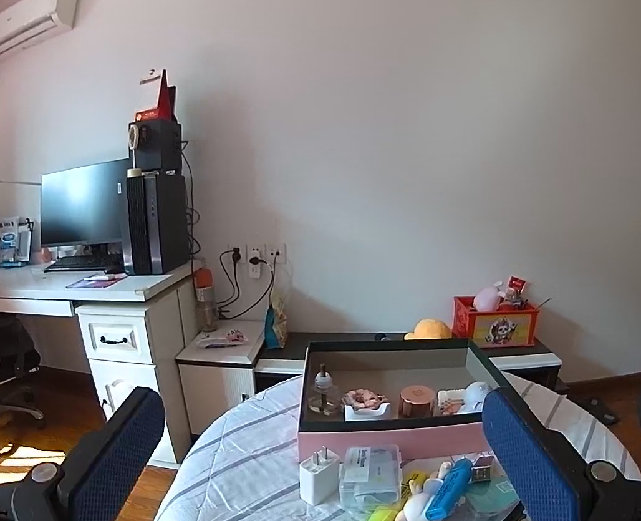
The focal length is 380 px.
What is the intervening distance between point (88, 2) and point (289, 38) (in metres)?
1.230

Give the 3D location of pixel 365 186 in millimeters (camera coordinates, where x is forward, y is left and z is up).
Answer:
(1563, -184, 307)

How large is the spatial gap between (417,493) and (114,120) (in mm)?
1891

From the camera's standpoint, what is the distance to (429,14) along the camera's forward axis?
1.425m

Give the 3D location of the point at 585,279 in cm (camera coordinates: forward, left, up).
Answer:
(155.7, -130.0, -7.6)

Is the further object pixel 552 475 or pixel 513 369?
pixel 513 369

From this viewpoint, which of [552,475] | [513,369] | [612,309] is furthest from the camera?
[612,309]

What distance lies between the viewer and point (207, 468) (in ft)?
1.245

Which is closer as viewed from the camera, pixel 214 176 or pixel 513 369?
pixel 513 369

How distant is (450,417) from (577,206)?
5.275ft

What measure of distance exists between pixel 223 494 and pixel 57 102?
210.6 centimetres

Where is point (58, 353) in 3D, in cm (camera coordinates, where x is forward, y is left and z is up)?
(182.4, 154.0, -52.5)

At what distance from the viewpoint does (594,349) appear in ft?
5.269

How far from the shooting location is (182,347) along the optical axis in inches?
54.59

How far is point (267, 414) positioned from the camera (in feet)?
1.641

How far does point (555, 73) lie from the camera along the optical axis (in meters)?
1.422

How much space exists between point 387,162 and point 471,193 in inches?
15.22

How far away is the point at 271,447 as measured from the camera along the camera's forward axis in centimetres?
42.9

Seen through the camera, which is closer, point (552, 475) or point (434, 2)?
point (552, 475)

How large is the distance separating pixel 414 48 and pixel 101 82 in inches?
58.96

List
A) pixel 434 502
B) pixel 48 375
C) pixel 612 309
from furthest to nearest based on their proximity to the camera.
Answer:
pixel 48 375
pixel 612 309
pixel 434 502

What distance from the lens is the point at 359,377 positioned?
0.602m

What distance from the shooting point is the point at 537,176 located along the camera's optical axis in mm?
1506
